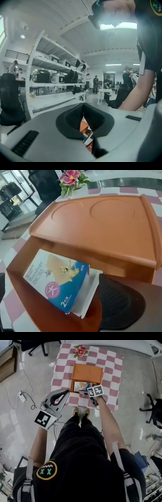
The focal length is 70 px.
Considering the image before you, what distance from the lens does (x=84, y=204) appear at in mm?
159

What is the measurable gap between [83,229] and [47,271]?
108mm

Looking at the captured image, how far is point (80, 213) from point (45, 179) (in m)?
1.31

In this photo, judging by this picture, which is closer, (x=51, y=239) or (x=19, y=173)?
(x=51, y=239)

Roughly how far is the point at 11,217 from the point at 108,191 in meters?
3.68

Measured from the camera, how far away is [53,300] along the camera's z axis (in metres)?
0.11

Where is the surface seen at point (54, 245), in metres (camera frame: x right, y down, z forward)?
(-0.076, -0.014, 0.202)

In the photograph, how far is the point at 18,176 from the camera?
6.313 ft

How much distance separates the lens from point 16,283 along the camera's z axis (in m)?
0.11

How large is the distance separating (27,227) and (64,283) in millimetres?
1845

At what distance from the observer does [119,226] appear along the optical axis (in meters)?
0.11

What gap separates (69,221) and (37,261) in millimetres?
120

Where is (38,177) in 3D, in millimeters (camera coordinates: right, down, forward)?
(-579, -1217, 700)

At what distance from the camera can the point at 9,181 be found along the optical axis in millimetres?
1547

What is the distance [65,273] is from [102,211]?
0.13 m

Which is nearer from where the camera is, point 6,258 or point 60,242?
point 60,242

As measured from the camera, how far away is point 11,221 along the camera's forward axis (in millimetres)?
1758

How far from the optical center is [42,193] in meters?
0.94

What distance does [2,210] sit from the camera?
154.3cm

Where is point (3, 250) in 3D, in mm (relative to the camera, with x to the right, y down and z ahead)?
(-2176, 90, 1349)

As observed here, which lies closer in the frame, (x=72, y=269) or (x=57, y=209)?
(x=72, y=269)

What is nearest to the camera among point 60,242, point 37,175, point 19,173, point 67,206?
point 60,242

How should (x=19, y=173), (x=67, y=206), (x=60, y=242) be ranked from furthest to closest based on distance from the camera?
(x=19, y=173), (x=67, y=206), (x=60, y=242)
